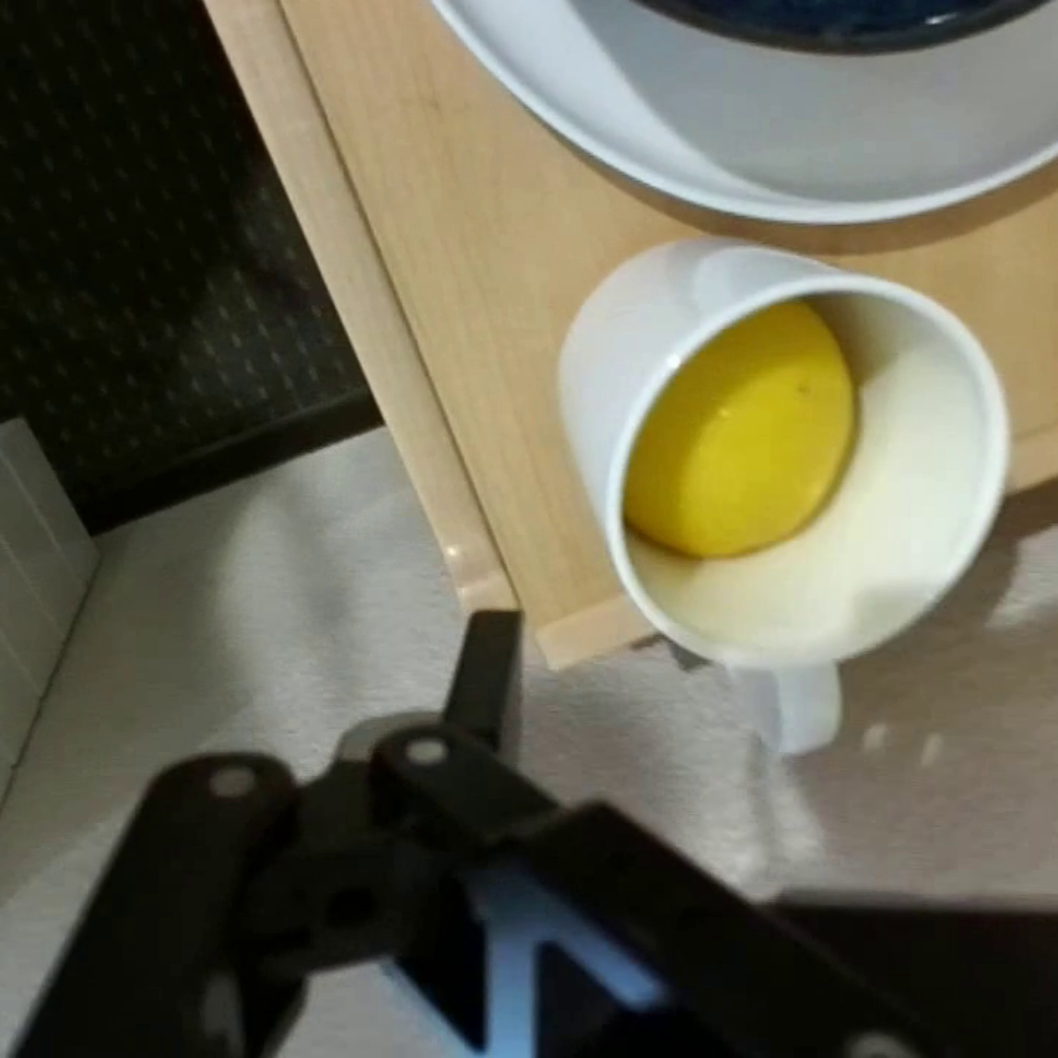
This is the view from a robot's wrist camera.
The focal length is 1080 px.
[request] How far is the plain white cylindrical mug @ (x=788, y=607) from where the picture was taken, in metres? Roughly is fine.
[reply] 0.27 metres from the camera.
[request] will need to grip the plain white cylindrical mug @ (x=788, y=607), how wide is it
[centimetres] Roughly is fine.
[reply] roughly 12 centimetres
